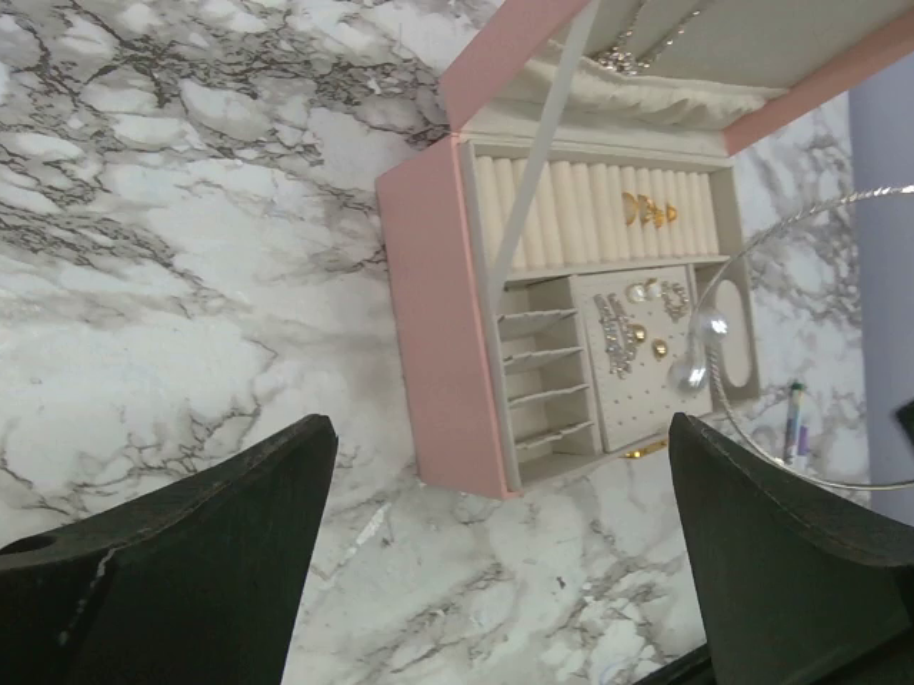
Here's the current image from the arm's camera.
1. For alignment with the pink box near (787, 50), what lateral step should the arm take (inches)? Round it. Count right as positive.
6
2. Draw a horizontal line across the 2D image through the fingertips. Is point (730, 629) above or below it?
below
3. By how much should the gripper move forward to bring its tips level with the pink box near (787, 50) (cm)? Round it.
25
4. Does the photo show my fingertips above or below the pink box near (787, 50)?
below
